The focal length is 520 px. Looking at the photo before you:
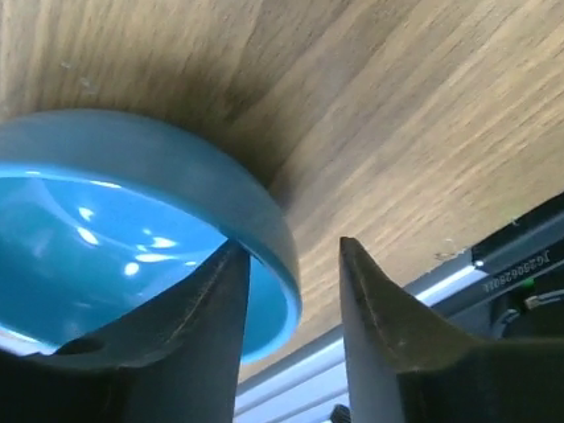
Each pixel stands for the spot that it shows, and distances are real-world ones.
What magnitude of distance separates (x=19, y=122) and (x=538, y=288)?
0.608ft

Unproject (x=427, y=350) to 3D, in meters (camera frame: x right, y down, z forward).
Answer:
(0.020, 0.019, 0.071)

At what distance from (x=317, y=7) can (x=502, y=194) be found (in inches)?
3.61

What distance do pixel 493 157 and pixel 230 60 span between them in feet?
0.281

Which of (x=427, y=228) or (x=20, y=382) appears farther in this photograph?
(x=427, y=228)

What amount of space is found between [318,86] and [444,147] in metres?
0.044

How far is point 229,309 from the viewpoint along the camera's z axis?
0.107 metres

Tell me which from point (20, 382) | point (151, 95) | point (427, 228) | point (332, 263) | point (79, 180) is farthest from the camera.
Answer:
point (332, 263)

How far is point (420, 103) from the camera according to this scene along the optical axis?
0.472ft

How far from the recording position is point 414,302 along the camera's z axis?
0.095 meters

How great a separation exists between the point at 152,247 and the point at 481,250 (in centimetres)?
12.9

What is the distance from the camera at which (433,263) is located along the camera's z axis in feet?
0.678

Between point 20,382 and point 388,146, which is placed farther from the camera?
point 388,146

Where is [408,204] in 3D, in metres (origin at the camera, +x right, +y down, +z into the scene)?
(0.045, -0.003, 0.180)

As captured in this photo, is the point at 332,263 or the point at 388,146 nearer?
the point at 388,146

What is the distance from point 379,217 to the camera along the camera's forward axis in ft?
0.614

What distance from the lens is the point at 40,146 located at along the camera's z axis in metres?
0.125

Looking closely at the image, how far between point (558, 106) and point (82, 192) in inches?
6.23

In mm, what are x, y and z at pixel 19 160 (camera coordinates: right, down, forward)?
(-60, -12, 122)

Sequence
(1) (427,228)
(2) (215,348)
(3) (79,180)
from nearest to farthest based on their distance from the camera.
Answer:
(2) (215,348), (3) (79,180), (1) (427,228)

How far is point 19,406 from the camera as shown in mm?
40

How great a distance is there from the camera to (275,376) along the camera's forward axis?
324 mm

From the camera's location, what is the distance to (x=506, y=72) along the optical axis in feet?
0.434
